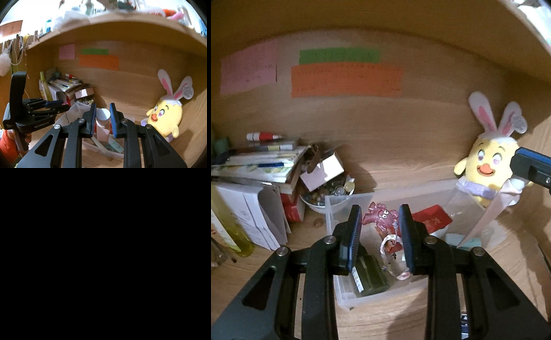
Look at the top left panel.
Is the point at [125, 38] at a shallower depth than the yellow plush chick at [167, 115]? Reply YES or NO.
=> NO
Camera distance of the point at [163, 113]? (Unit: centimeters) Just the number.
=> 19.2
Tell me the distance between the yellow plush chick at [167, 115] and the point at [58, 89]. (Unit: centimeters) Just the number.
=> 44.7
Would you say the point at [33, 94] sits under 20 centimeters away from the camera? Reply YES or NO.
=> NO
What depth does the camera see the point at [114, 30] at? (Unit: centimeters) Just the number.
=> 14.6
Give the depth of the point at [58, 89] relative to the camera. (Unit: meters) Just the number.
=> 0.336
